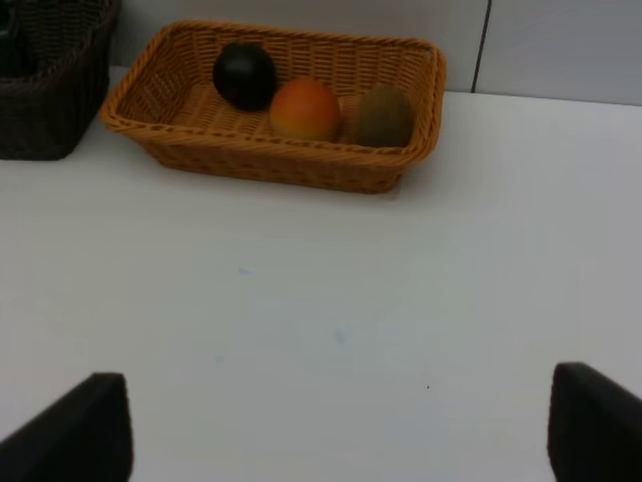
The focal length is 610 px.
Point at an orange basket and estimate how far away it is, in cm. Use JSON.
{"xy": [166, 104], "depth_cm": 61.9}
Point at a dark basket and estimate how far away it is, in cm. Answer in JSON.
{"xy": [50, 105], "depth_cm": 54.1}
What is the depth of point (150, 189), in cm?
56.1
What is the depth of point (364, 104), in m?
0.549
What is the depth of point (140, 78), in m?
0.584
